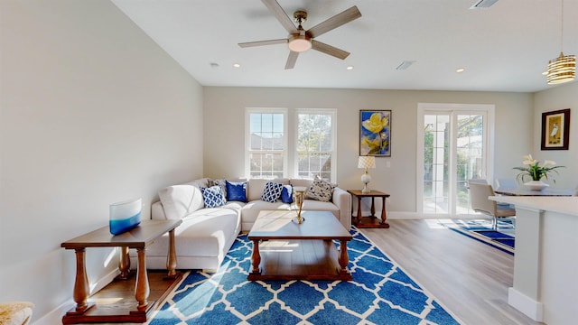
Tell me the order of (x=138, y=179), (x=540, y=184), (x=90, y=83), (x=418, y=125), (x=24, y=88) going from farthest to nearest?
(x=418, y=125) → (x=540, y=184) → (x=138, y=179) → (x=90, y=83) → (x=24, y=88)

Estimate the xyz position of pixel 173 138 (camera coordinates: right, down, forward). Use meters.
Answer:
(-1.77, -0.37, 3.33)

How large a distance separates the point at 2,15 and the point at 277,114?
360 cm

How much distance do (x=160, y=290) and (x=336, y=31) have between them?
10.6 feet

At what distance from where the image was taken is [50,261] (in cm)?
157

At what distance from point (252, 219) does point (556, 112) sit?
6.18 m

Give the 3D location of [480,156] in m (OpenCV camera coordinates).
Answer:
(4.12, -0.13, 4.64)

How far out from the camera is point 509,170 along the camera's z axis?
4598 millimetres

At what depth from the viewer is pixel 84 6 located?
182 centimetres

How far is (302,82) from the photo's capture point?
418 centimetres

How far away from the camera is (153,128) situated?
2789 mm

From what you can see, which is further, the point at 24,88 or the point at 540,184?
the point at 540,184

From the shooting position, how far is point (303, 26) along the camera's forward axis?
95.3 inches

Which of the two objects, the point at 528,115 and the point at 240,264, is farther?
the point at 528,115

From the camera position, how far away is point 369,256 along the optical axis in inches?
109

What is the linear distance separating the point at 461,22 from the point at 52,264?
14.0ft

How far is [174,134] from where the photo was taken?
335 cm

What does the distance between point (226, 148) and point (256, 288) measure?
304 centimetres

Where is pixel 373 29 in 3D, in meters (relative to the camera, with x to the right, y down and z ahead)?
(0.95, -1.49, 2.43)

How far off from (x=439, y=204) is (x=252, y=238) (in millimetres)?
4371

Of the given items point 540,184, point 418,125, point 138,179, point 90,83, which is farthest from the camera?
point 418,125

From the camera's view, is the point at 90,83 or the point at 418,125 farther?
the point at 418,125

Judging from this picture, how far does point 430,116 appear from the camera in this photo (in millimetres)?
4629
